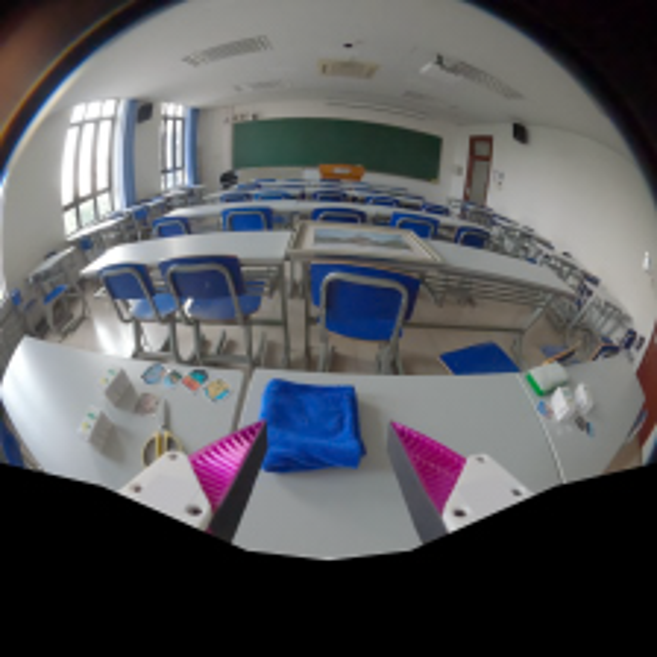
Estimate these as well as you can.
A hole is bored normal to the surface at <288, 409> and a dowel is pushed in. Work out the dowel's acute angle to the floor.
about 75°
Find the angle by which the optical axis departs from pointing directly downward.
about 53°
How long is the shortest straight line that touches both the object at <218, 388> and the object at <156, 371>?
about 10.9 centimetres
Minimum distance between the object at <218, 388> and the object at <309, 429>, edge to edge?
about 8.8 centimetres
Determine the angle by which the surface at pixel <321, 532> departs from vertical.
about 90°
